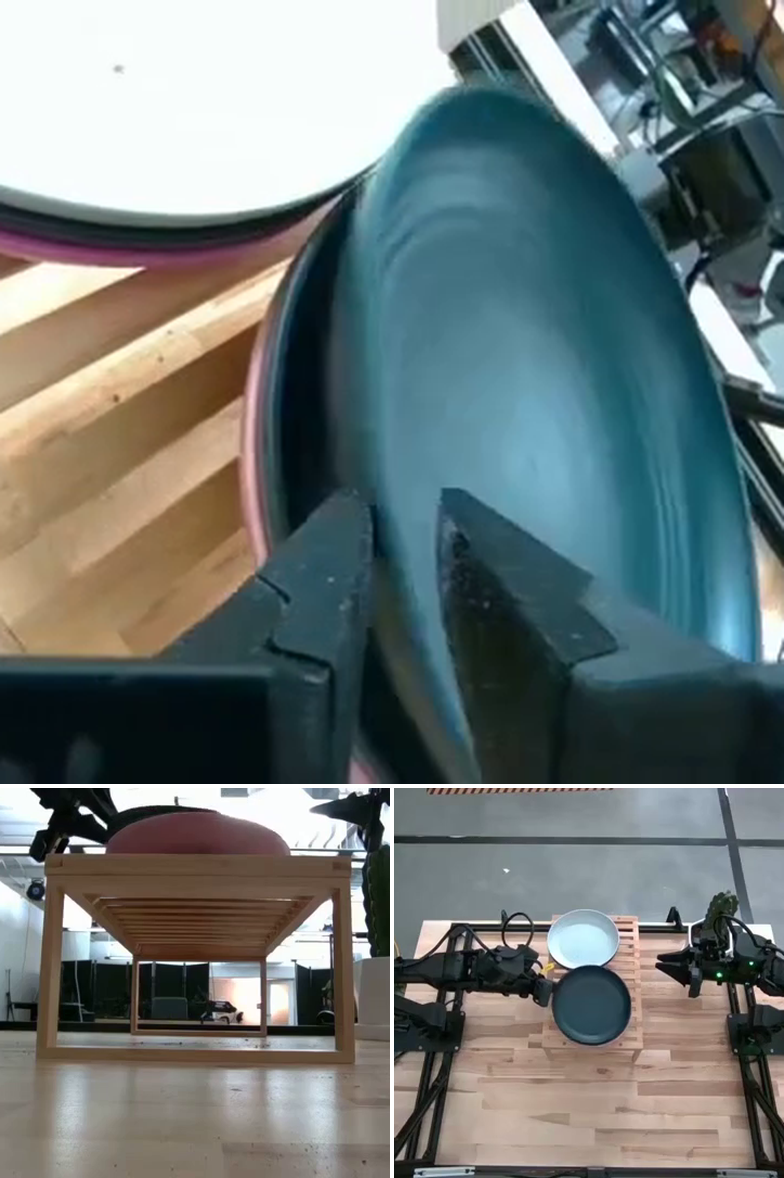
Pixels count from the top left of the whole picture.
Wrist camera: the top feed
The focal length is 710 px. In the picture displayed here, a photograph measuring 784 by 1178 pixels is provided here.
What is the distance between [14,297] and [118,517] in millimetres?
60

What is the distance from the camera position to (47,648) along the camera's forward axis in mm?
144

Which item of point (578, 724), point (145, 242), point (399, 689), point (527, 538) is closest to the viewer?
point (578, 724)

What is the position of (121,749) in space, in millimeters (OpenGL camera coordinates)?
(-14, -18, -34)

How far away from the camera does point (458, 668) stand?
0.091 meters

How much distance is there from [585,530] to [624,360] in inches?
2.82

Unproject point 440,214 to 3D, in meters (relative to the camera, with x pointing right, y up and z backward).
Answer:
(0.014, 0.054, -0.215)

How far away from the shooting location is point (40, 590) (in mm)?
147

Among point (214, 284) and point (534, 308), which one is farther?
point (534, 308)

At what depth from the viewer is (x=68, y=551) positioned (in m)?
0.154

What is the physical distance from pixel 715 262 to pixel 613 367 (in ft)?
1.194

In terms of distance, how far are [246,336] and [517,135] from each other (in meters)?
0.114

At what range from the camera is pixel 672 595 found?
239mm

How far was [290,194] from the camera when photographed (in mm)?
171

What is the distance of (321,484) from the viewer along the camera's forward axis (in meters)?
0.130

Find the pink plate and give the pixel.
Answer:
(253, 454)

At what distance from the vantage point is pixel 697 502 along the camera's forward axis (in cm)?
25.9

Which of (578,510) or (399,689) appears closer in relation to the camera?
(399,689)
